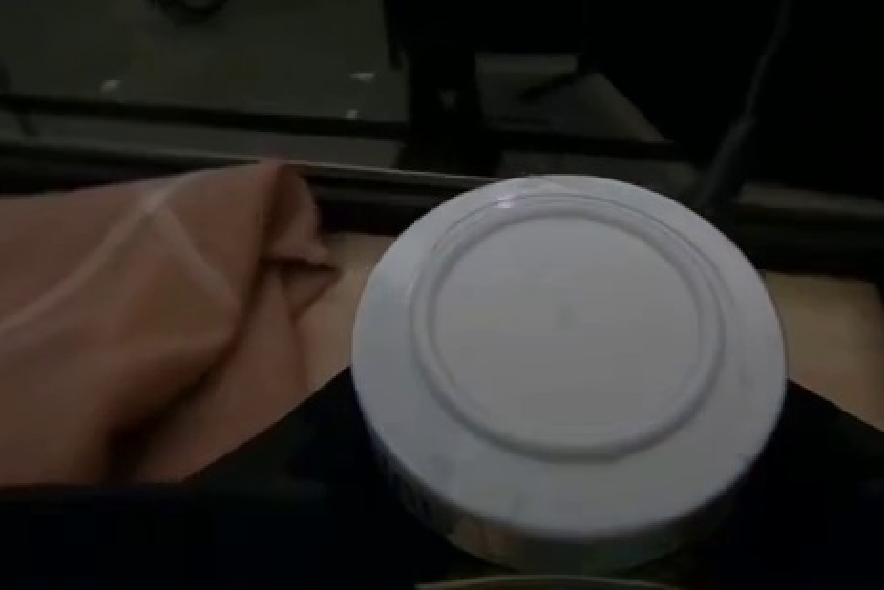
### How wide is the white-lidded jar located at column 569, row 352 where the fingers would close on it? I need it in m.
around 0.049m

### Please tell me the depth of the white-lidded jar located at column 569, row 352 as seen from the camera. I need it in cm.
around 7.1cm

